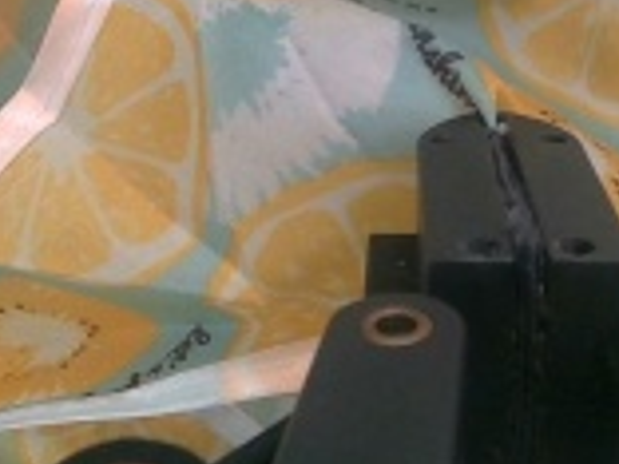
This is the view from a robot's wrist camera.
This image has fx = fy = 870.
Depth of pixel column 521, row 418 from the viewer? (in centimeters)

about 8 centimeters

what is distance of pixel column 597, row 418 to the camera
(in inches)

about 3 inches

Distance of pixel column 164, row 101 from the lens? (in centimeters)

about 12 centimeters

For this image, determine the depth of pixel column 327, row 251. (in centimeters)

about 12 centimeters

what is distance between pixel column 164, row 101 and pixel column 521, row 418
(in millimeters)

about 64 millimeters

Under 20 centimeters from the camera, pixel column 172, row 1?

yes

